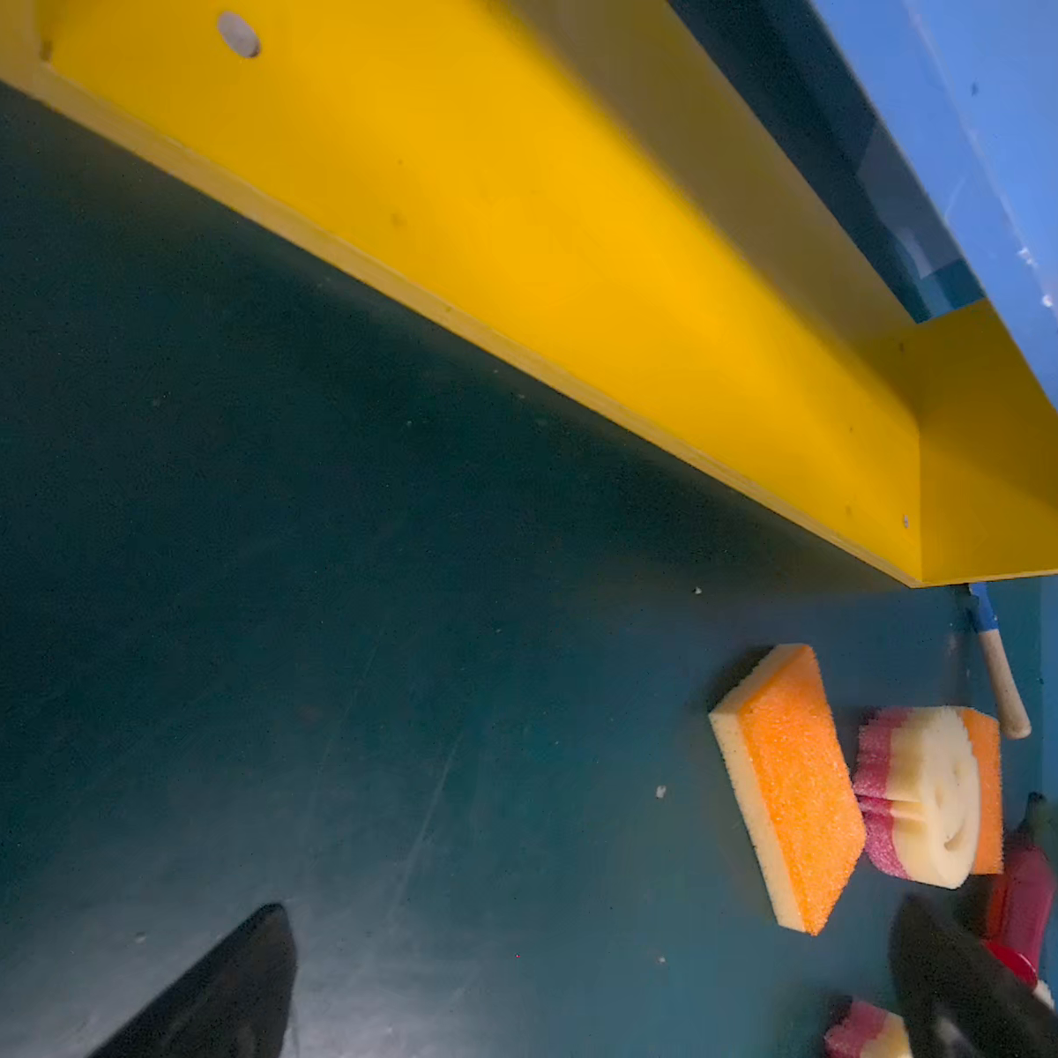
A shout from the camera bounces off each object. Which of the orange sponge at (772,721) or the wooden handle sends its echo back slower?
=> The wooden handle
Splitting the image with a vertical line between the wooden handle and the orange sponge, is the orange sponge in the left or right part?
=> Left
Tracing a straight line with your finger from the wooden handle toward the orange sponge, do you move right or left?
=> Left
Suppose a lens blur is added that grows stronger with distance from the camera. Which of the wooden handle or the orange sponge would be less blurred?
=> The orange sponge
